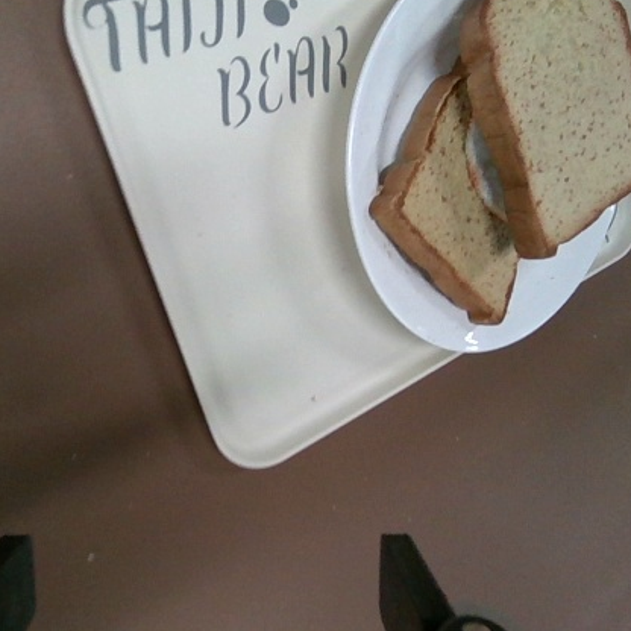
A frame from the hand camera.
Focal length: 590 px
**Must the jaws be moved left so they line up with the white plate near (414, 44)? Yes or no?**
No

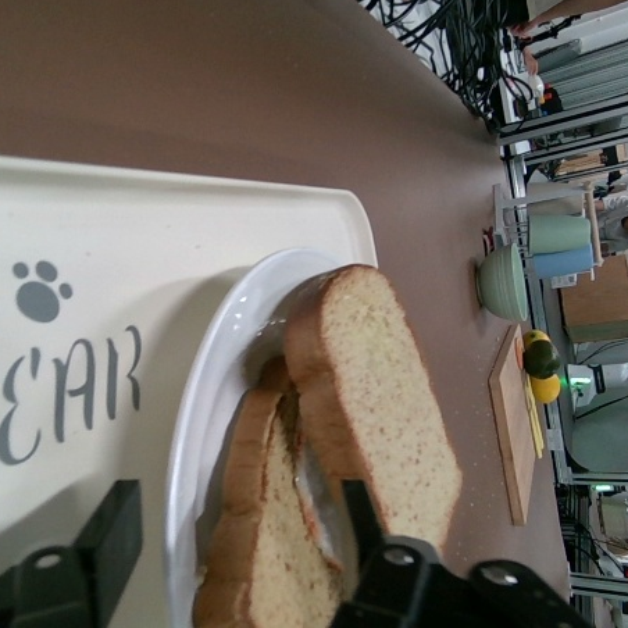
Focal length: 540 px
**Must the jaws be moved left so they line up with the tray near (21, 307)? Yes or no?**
Yes

